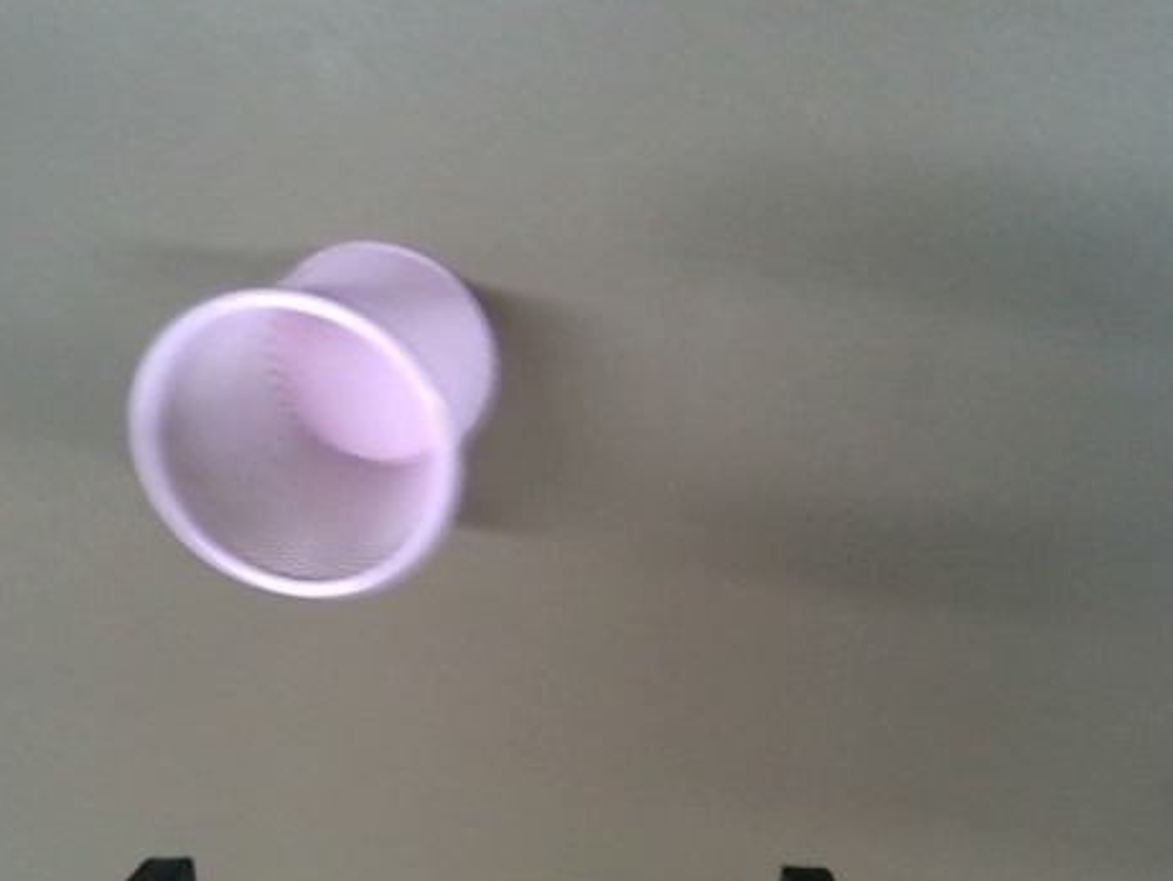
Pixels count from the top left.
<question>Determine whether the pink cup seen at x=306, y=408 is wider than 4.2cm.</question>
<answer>Yes</answer>
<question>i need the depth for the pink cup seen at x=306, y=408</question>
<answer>Approx. 36.0cm</answer>
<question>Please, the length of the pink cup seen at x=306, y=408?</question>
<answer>Approx. 12.4cm</answer>
